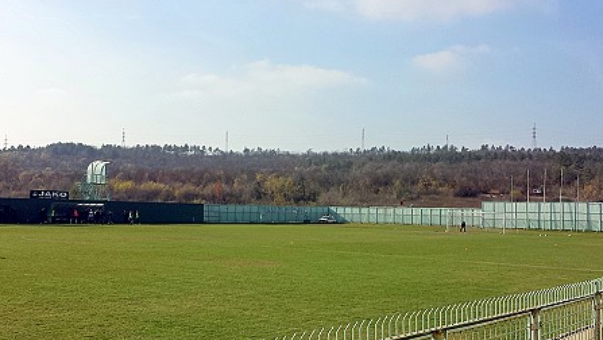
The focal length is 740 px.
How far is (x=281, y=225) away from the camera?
7913 cm

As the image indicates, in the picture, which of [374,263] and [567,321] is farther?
[374,263]

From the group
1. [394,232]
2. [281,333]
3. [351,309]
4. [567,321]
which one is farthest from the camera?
[394,232]

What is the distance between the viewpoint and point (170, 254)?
101 ft

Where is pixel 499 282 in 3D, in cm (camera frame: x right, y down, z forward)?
(582, 331, 2151)

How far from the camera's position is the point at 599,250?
134 feet

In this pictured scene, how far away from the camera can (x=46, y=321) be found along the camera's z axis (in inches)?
509

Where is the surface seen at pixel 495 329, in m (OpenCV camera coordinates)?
(1.87, 1.54, 7.04)

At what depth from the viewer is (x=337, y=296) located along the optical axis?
17289mm

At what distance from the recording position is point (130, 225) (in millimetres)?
66822

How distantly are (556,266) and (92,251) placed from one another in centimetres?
1906

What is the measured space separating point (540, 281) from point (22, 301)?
1465 cm

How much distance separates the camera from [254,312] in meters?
14.5

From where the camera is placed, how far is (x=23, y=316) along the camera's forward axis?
44.1 feet

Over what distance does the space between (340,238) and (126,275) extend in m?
29.7

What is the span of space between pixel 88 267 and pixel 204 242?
1697cm

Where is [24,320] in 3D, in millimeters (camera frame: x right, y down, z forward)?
(-4878, 2655, 12976)

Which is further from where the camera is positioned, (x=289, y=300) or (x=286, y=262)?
(x=286, y=262)

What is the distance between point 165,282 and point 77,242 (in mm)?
20340

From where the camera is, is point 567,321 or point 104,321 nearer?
point 567,321

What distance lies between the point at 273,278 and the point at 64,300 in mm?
6936

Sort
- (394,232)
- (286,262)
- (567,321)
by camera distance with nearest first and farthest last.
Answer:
1. (567,321)
2. (286,262)
3. (394,232)

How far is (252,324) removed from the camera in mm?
12972
